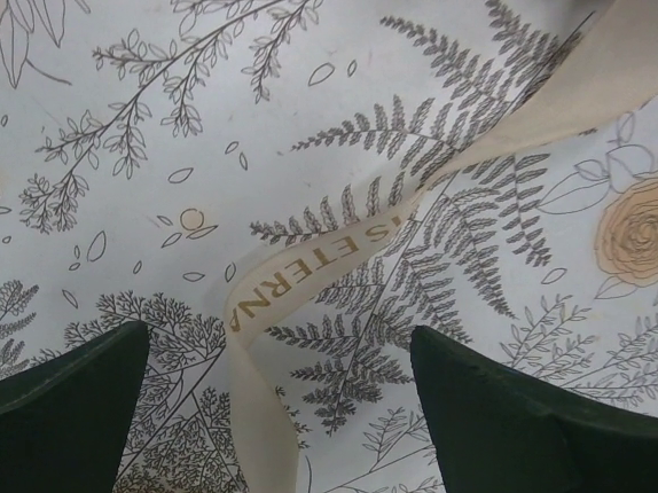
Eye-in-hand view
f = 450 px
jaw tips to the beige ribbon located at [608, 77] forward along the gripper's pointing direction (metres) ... 0.05
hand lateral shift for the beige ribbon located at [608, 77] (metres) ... right 0.10
